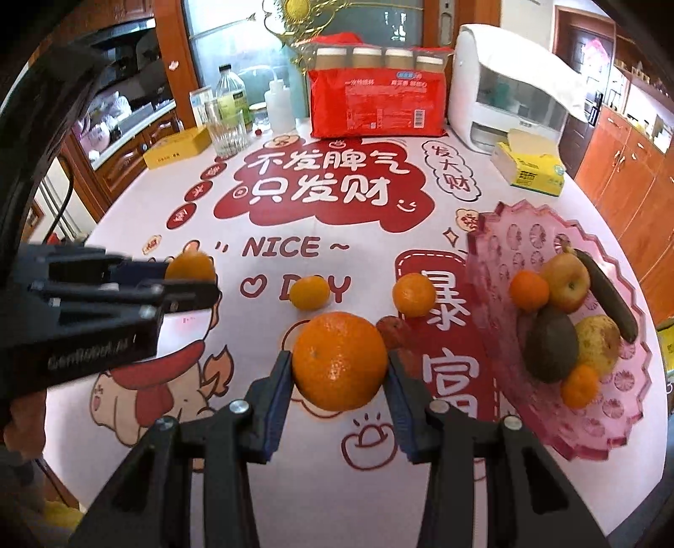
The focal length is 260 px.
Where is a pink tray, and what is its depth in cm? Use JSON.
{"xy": [518, 236], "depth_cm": 22.8}
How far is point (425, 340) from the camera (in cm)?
21.8
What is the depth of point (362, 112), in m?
0.401
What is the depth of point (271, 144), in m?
0.462
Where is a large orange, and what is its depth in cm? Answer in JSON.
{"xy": [340, 360], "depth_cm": 9.6}
